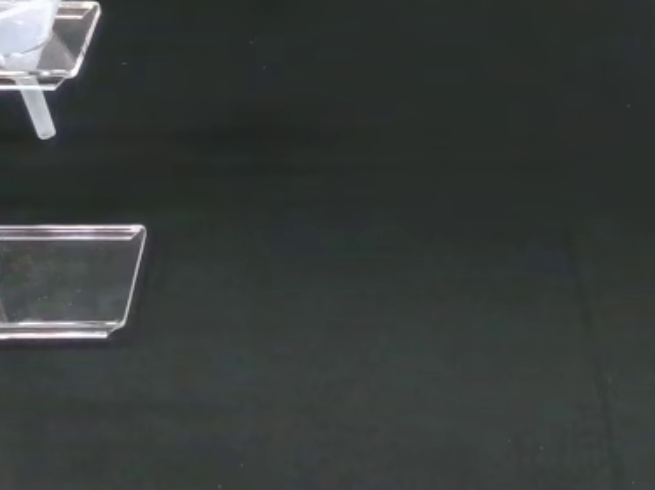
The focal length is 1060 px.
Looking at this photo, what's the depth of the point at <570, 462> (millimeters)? 597 millimeters
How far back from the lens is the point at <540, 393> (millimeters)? 634 millimeters
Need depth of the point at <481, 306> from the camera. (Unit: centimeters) 68.9 centimeters
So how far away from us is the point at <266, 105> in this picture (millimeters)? 860 millimeters
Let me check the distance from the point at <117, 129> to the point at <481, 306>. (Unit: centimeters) 32.9 centimeters
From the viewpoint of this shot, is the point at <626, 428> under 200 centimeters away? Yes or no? Yes
